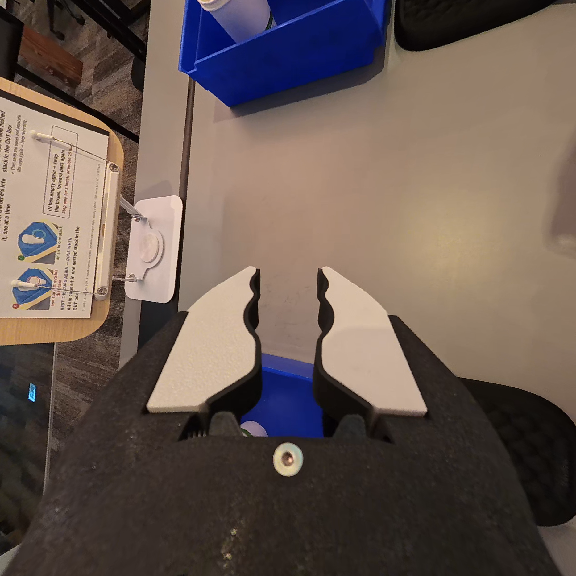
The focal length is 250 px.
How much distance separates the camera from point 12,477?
2570 millimetres

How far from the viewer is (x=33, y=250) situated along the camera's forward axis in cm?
34.1

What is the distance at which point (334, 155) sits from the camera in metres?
0.368

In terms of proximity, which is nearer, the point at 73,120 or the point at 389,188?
the point at 389,188

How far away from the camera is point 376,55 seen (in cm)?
34.6

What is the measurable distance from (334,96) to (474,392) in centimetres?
43.7

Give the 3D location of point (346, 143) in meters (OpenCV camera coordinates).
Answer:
(0.087, -0.212, 0.360)

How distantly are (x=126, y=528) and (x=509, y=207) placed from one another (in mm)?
379

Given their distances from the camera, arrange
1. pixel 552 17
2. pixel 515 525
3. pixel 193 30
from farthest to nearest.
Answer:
pixel 193 30 > pixel 552 17 > pixel 515 525

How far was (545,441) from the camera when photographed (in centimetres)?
23.7

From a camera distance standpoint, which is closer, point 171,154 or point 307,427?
point 307,427

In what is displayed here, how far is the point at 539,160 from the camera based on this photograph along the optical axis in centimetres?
26.1

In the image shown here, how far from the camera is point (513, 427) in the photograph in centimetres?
24.8

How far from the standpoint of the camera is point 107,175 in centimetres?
38.3

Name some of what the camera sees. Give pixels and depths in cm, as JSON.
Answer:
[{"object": "white stand", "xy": [155, 248], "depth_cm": 52.8}, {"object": "cup", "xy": [252, 428], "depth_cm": 39.5}, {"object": "instruction sheet", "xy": [43, 213], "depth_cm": 34.5}, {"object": "grey worktop", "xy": [395, 187], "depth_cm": 32.6}]

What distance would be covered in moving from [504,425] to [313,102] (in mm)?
488

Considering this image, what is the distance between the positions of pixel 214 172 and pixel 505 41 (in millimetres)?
444

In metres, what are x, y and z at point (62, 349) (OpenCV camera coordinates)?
(-1.955, 0.530, 2.203)
